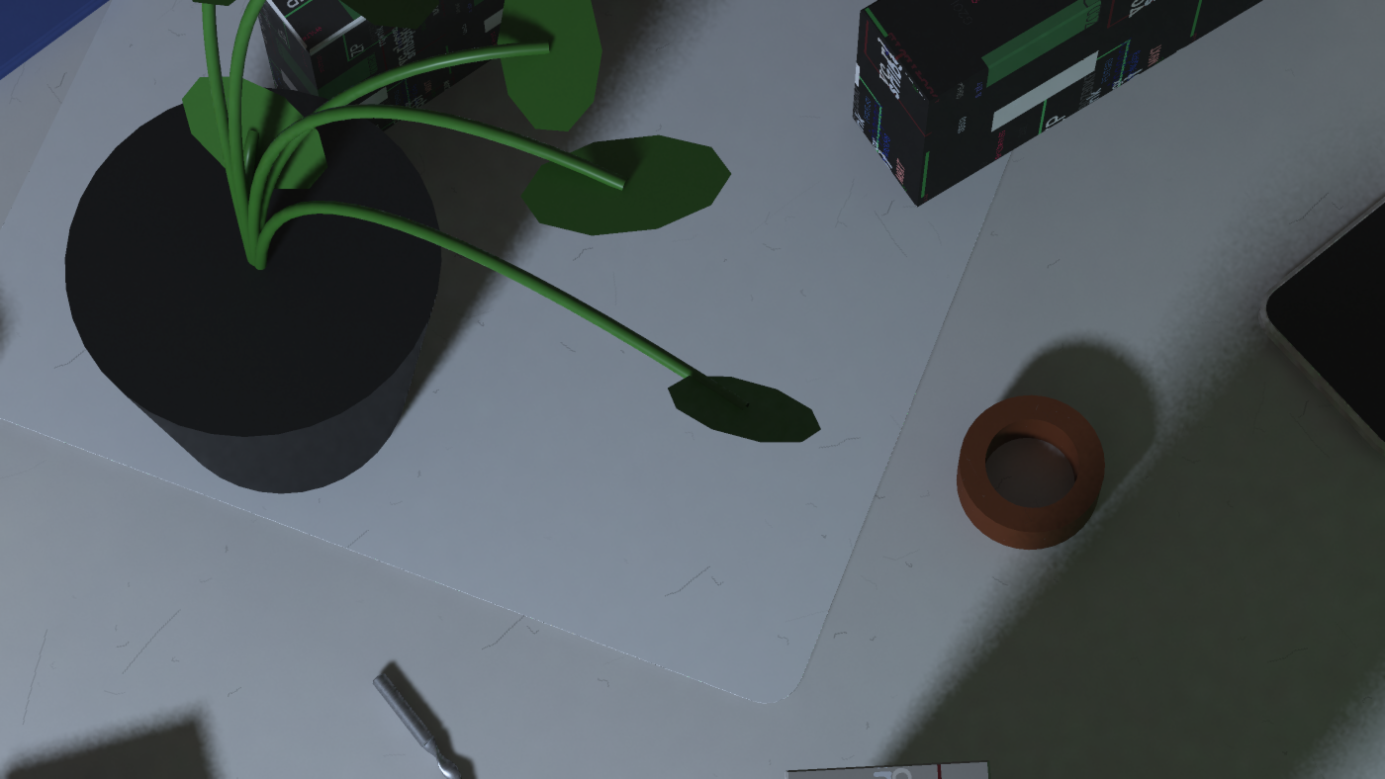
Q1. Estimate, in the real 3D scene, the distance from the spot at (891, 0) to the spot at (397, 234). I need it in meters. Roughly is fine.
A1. approximately 0.2 metres

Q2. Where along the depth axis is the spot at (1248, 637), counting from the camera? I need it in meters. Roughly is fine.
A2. approximately 1.4 metres

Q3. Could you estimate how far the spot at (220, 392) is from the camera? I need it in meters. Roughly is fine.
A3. approximately 1.3 metres

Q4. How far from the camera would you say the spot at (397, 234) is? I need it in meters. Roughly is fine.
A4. approximately 1.4 metres

